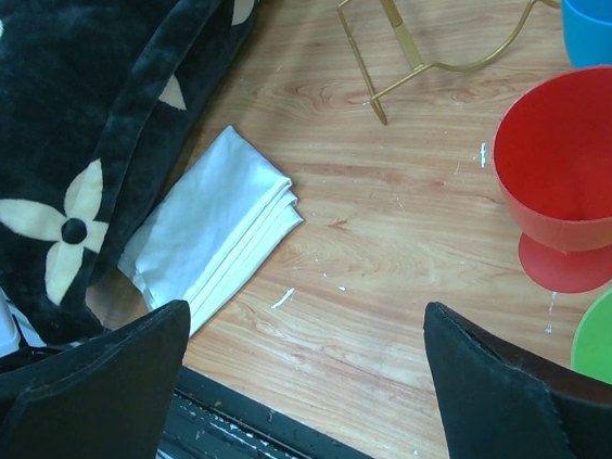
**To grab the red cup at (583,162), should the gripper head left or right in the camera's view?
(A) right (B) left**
(A)

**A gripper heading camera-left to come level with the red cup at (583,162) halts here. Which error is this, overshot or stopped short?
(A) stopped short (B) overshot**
(B)

